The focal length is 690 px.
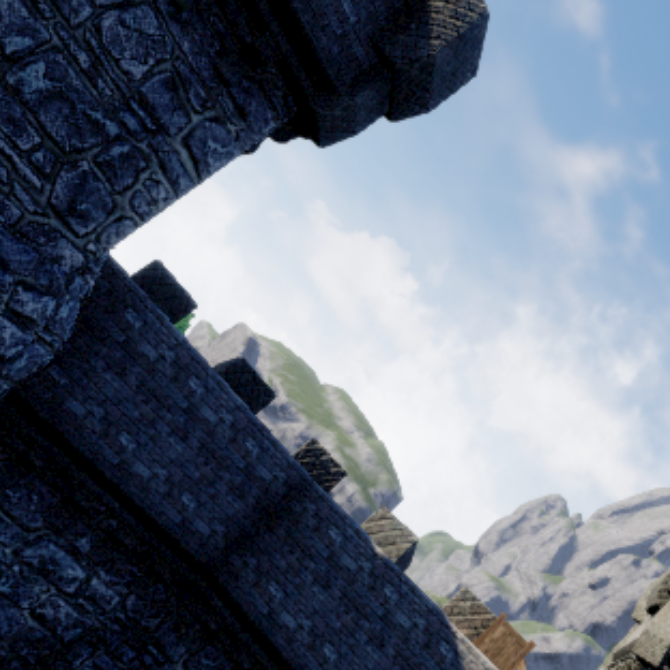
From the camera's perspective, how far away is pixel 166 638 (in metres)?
13.3

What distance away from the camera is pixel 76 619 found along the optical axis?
43.0ft

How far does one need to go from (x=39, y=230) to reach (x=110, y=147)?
4.76ft

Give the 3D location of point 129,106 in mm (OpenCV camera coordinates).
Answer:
(-2563, -2907, 10369)

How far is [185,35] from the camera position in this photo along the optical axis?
10469 millimetres

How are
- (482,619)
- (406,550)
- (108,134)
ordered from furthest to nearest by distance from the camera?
(406,550), (482,619), (108,134)

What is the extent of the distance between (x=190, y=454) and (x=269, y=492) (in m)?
1.66

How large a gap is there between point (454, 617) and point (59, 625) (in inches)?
331

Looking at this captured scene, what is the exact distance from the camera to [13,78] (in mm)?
9773

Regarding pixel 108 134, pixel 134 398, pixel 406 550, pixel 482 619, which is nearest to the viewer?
pixel 108 134

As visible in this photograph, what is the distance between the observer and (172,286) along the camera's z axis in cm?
1724

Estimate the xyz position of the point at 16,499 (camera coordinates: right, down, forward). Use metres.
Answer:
(-5.35, 2.95, 12.80)

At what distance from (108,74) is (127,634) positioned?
9.56 meters

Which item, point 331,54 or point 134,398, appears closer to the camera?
point 331,54

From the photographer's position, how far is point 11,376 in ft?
34.3

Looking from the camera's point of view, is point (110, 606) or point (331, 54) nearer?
point (331, 54)

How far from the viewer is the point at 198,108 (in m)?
10.7

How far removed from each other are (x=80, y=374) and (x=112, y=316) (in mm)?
1111

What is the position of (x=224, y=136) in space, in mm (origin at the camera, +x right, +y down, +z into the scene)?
(-1456, -2758, 10976)

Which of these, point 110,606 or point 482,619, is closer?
point 110,606

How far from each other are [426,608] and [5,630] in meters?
7.43

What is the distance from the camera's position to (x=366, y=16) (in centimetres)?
1094

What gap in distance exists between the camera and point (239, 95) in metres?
10.9
